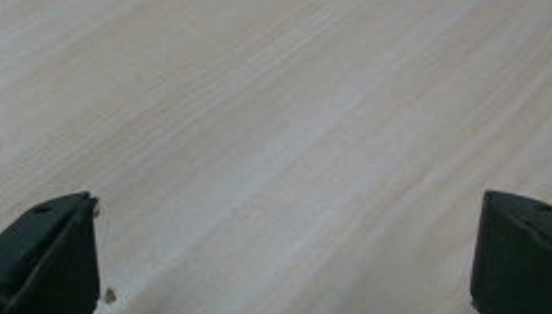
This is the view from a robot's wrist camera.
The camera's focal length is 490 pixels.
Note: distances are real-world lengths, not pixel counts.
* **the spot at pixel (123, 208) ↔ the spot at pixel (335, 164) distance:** 59 millimeters
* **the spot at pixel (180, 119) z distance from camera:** 145 millimeters
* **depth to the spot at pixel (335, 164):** 140 millimeters
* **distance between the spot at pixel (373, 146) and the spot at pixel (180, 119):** 57 millimeters
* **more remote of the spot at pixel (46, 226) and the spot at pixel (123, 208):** the spot at pixel (123, 208)
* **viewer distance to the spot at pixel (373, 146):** 144 millimeters
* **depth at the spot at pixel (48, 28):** 162 millimeters
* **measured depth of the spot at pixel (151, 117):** 145 millimeters
